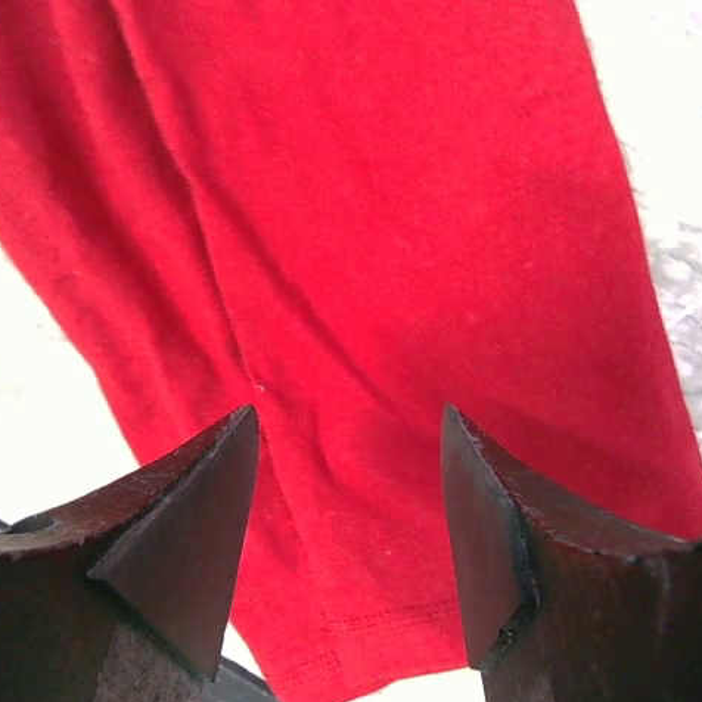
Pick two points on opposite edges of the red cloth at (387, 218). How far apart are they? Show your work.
Real size ≈ 19.5 cm
Opposite edges: (97, 372), (602, 105)
Size in the image = √((602 - 97)² + (372 - 105)²) = 571 px
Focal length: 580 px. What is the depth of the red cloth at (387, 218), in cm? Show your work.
Depth = focal length · real size / size in the image = 580 · 19.5 / 571 = 19.8 cm
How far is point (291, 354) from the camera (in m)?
0.199
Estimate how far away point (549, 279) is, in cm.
18.2
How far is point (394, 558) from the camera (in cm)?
21.3
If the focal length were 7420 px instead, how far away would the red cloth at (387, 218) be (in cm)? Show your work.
Depth = focal length · real size / size in the image = 7420 · 19.5 / 571 = 253.4 cm
